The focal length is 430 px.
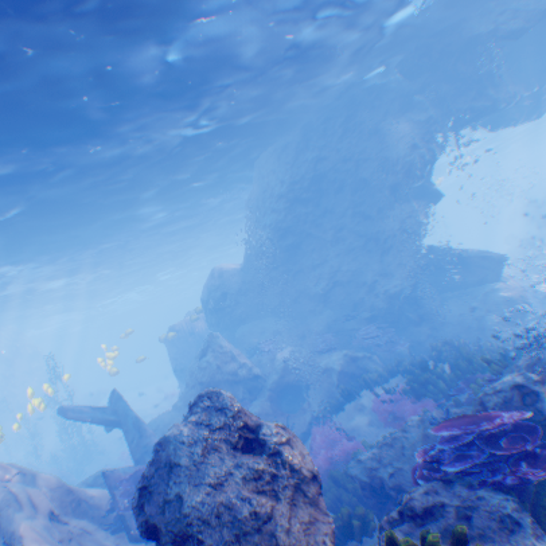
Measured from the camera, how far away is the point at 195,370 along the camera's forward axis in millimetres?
18239

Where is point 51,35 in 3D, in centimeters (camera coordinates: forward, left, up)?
(919, 488, 518)

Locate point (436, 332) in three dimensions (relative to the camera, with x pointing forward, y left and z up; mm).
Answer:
(19499, -6871, -2659)

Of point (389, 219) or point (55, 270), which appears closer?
point (389, 219)

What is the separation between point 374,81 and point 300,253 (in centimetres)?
804

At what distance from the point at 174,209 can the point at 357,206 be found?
35.5ft

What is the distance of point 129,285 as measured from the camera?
159ft

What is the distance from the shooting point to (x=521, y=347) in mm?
8823

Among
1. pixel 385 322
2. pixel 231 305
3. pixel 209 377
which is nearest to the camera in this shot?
pixel 209 377

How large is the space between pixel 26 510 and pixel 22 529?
0.67 m

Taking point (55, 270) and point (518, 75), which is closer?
point (518, 75)

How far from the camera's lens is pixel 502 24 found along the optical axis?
16485 mm

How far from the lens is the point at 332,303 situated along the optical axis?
21312 millimetres

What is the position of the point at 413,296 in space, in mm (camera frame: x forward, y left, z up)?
(20268, -6133, -1141)

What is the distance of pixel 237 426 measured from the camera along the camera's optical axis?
542cm

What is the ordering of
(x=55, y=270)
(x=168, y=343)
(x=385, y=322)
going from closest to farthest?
(x=385, y=322) < (x=168, y=343) < (x=55, y=270)

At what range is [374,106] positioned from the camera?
19674 mm

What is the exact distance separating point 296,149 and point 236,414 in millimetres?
17259

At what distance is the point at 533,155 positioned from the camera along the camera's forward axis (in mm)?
72997

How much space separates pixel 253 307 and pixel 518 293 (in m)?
11.9

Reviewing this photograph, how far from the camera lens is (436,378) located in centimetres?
1239

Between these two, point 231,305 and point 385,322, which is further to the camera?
point 231,305

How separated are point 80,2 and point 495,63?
51.5ft
